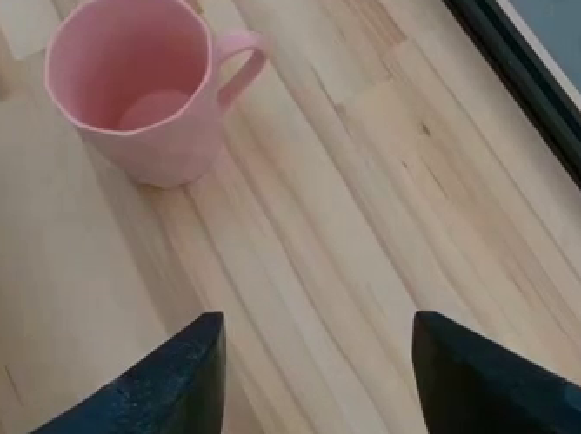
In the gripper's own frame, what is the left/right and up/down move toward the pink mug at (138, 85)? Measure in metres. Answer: left: 0.097 m; up: 0.020 m
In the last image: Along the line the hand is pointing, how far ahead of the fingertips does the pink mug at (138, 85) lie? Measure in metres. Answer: ~0.287 m
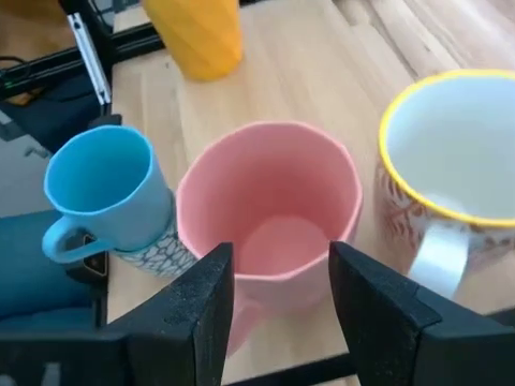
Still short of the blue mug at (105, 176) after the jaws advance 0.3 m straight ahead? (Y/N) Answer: N
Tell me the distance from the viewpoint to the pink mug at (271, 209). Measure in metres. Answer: ~0.242 m
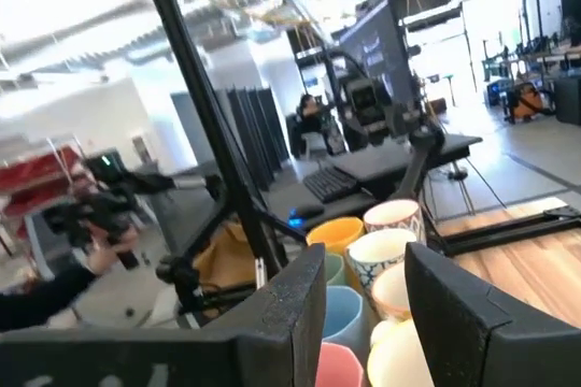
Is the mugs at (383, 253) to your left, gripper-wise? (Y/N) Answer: N
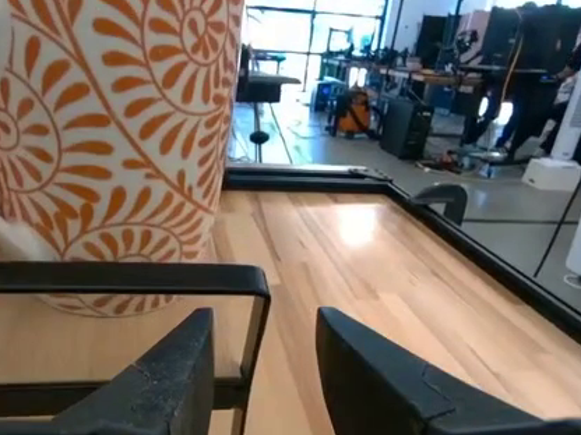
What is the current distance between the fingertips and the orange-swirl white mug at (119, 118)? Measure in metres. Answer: ~0.064 m
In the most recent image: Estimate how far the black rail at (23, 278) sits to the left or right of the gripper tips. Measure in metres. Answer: left: 0.057 m
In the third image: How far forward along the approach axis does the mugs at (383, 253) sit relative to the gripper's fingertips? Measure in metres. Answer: ~0.250 m
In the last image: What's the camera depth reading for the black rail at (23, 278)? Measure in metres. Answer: ~0.104 m
